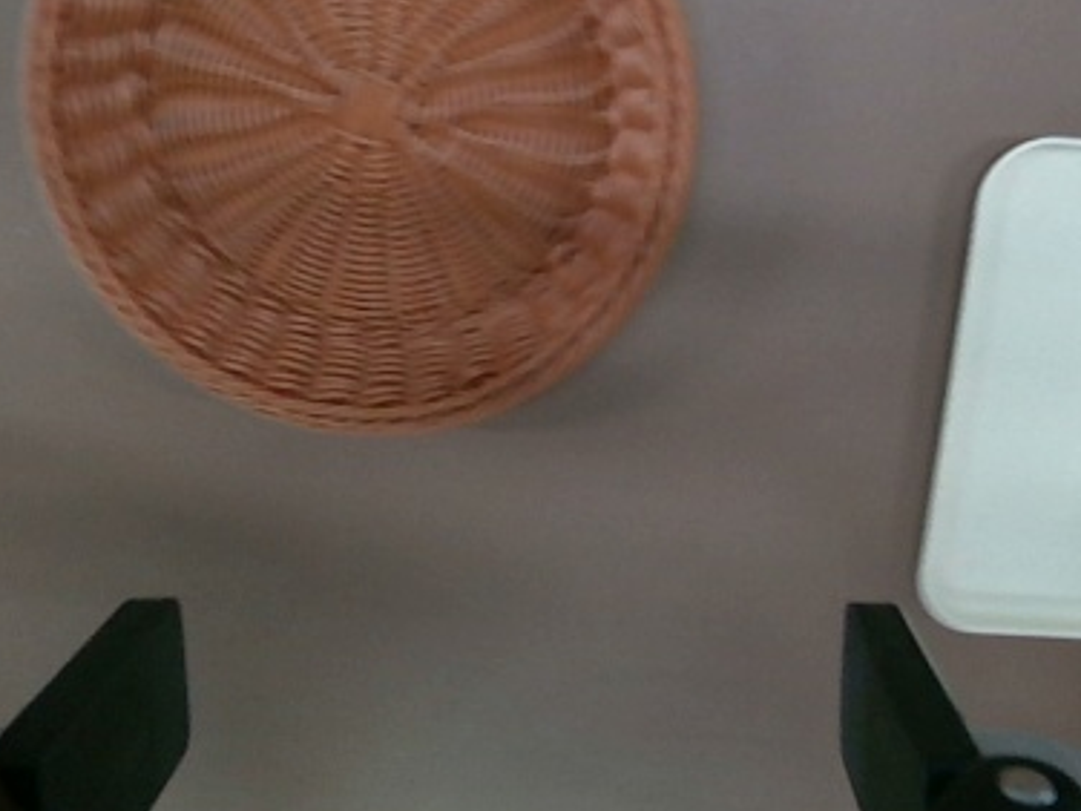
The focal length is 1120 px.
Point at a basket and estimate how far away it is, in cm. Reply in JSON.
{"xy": [357, 73], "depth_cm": 51.7}
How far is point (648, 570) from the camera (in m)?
0.60
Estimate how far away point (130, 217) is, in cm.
52.0
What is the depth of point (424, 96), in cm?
52.0
